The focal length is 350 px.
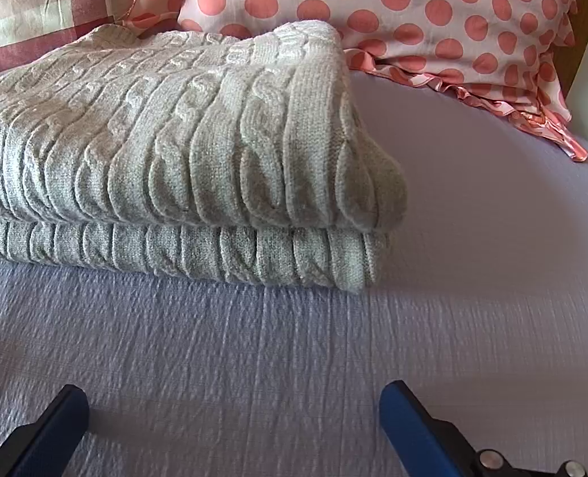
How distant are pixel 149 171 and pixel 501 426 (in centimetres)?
15.1

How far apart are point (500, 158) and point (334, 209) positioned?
0.721ft

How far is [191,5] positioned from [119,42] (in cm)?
7.1

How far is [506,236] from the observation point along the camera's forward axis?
6.96 inches

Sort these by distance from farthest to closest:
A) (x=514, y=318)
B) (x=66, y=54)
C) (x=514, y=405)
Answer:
1. (x=66, y=54)
2. (x=514, y=318)
3. (x=514, y=405)

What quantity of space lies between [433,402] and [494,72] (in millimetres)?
335

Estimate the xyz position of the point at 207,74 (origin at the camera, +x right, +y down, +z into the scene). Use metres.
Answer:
(-0.030, -0.063, 0.120)

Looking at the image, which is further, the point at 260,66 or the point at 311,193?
the point at 260,66

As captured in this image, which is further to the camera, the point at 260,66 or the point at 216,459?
the point at 260,66

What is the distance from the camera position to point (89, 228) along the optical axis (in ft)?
0.379

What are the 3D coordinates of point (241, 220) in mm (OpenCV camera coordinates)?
(-15, -5, 102)

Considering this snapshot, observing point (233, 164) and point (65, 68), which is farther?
point (65, 68)

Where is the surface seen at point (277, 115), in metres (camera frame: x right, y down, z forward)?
(-0.004, -0.036, 0.097)

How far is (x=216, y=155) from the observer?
0.306 feet

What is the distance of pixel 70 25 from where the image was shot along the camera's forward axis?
0.229m

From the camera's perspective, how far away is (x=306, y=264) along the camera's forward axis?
11.8 centimetres

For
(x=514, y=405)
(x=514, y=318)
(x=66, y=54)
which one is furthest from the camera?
(x=66, y=54)

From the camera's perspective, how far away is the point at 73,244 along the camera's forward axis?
0.380ft

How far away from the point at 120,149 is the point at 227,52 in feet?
0.333

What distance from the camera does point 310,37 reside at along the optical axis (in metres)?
0.150

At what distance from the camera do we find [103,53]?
16.7cm

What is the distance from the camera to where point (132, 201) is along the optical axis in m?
0.096

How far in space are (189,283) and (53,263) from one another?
61mm
